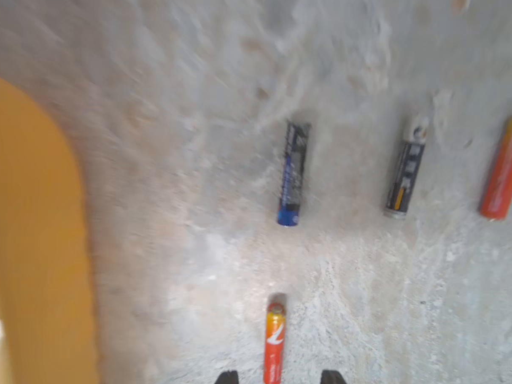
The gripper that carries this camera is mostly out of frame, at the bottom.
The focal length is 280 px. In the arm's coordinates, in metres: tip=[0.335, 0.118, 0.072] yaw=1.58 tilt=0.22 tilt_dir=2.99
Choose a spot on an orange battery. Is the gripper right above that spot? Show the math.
Orange battery: pixel (273, 344)
Spot straight below the gripper: (277, 292)
Error right in the picture ≈ -0.001 m
Error up in the picture ≈ -0.023 m
Picture right, in the arm's axes = (cos(yaw), sin(yaw)) = (cos(1.58), sin(1.58)) = (-0.009, 1.000)
Picture up, in the arm's axes = (-sin(yaw), cos(yaw)) = (-1.000, -0.009)
Move = error right * picture right + error up * picture up = -0.001 * (-0.009, 1.000) + (-0.023) * (-1.000, -0.009) = (0.023, -0.001) m
New position = tip + move = (0.335, 0.118) + (0.023, -0.001) = (0.358, 0.117) m
Distance to move = sqrt(0.023^2 + (-0.001)^2) = 0.023 m
Lined up (within 0.02 m)? 0.023 >= 0.02, so no
